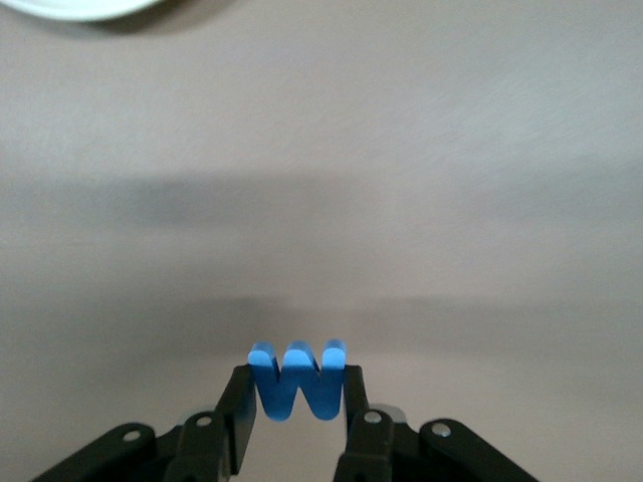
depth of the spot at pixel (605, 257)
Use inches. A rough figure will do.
approximately 9 in
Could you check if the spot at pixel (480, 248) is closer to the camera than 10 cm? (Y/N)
N
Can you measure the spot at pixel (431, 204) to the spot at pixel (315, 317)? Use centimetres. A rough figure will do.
approximately 10 cm
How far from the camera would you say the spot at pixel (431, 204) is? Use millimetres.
approximately 225 mm
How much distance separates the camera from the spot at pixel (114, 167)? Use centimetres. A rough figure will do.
approximately 24 cm
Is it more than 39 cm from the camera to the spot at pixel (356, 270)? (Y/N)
N
